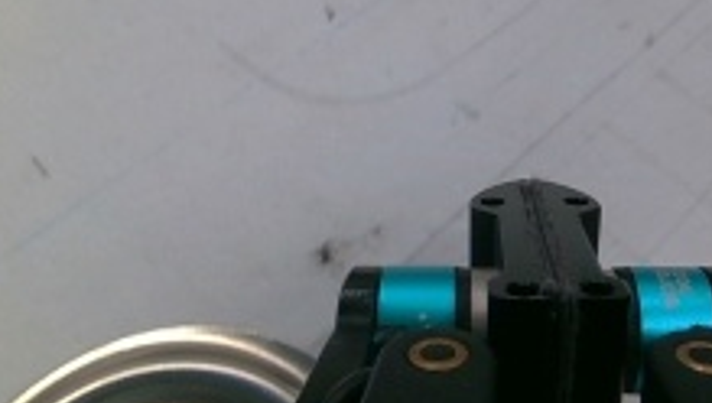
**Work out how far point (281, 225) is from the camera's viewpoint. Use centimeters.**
13.3 cm

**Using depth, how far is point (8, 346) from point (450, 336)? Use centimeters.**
8.6 cm

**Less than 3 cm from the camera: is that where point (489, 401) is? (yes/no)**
no

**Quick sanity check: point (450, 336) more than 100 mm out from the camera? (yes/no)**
no

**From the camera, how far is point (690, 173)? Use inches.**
5.2 in

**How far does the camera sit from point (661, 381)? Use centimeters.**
6.4 cm

